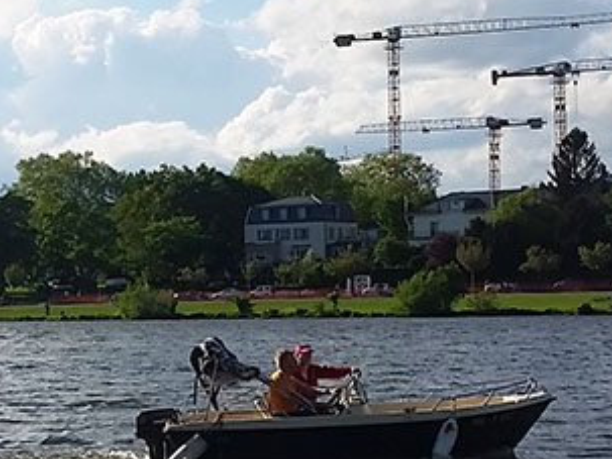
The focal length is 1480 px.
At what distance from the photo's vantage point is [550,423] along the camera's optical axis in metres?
38.8

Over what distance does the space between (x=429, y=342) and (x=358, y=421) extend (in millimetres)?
51363

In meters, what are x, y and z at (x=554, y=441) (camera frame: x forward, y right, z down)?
(34.90, 5.79, 4.96)

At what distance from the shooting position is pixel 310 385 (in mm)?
29211

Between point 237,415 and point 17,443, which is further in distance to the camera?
point 17,443

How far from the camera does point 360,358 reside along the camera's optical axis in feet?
219

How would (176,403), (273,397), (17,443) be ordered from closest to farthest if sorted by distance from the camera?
(273,397)
(17,443)
(176,403)

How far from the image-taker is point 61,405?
46819mm

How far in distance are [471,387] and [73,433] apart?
52.2ft

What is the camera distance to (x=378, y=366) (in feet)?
199

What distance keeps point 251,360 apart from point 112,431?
27.3 metres

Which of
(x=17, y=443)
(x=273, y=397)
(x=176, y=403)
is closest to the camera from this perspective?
(x=273, y=397)

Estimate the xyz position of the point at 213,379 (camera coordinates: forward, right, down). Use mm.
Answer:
(29877, -1883, 3036)

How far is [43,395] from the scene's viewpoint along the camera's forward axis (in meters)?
51.2

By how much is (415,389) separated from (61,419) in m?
12.6

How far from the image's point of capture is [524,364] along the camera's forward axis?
203 ft

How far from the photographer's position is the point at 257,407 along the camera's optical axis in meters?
30.7

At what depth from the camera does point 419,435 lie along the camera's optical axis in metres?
28.7

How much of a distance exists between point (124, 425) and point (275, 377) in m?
12.0

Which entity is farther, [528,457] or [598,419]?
[598,419]

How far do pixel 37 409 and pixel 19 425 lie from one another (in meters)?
4.91

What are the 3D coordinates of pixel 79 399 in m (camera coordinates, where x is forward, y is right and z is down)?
(48.91, -7.56, 5.68)

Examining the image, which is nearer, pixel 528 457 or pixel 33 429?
pixel 528 457
